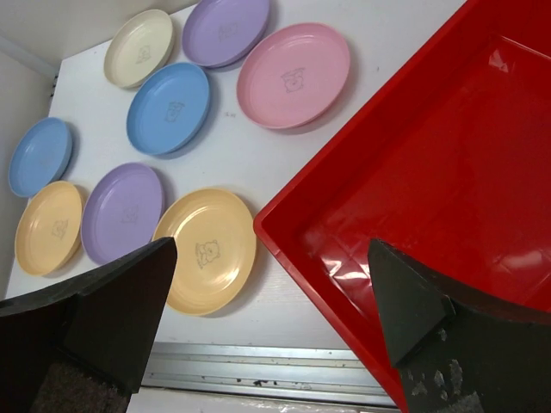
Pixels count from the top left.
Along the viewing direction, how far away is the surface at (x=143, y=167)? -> 0.64 metres from the camera.
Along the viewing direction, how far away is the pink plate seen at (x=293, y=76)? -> 0.58 metres from the camera.
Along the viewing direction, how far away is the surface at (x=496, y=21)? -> 0.42 metres from the camera.
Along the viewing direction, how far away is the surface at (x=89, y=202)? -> 0.66 metres from the camera.
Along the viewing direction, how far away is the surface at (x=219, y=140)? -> 0.60 metres from the camera.
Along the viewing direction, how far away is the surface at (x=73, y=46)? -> 0.86 metres from the camera.
